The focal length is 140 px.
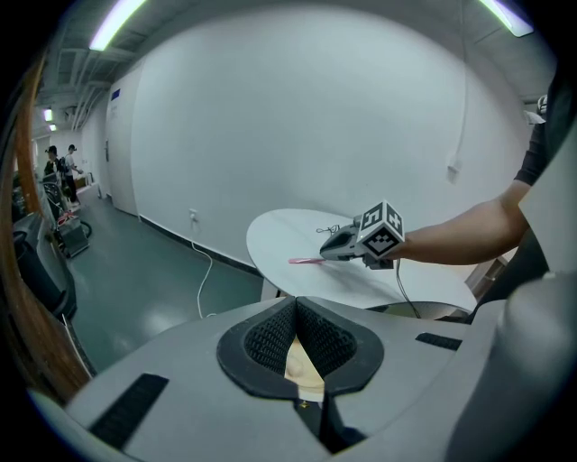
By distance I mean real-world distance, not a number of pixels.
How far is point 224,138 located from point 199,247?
104.0cm

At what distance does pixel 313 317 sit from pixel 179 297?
1.23 metres

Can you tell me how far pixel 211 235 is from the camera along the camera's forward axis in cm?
112.3

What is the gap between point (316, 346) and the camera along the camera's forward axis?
73 millimetres

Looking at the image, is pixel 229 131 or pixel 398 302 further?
pixel 229 131

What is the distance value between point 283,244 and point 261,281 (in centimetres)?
91.4

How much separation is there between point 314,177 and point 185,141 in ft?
3.43

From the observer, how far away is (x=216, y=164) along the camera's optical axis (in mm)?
838

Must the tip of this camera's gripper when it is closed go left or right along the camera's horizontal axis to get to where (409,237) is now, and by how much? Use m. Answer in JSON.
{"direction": "right", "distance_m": 0.239}

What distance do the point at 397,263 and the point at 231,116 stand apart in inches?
47.15

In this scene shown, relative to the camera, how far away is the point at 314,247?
0.44 meters

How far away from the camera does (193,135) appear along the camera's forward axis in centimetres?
77.0

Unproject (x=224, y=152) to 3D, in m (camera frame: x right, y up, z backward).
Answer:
(-0.456, 0.520, -0.793)

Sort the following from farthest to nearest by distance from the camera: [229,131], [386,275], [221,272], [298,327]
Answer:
[221,272] → [229,131] → [386,275] → [298,327]

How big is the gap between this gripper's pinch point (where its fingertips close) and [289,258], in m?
0.26

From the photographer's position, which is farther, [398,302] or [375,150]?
[375,150]

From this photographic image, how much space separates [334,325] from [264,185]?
2.839 feet

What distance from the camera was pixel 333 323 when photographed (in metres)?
0.06

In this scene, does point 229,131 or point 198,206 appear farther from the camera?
point 198,206

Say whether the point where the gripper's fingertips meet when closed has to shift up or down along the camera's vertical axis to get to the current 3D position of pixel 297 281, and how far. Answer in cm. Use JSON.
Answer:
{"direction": "down", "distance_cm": 6.4}

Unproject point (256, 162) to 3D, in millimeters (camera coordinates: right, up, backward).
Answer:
(-219, 417, -782)

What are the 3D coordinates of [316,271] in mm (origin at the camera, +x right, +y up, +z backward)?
(66, -108, -345)

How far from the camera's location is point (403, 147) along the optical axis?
56.5cm

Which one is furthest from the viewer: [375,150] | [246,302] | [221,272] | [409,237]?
[221,272]

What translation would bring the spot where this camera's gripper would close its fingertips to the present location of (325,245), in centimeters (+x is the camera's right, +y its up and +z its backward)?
(8.1, 1.1, -24.8)

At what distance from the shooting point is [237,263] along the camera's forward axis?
120.1cm

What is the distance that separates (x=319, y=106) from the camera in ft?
1.90
